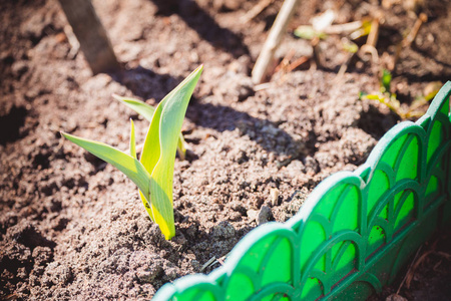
Q1. Find the depth of the green sprout seen at (151,153). I need it in cm. Use a full sentence.
A1. Relative to the camera, the green sprout seen at (151,153) sits at a depth of 42.9 cm.

Q2. What does the green sprout seen at (151,153) measure across, in cm? Use a full sentence.
A2. To fit around the green sprout seen at (151,153), the fingers should spread 9.0 cm.

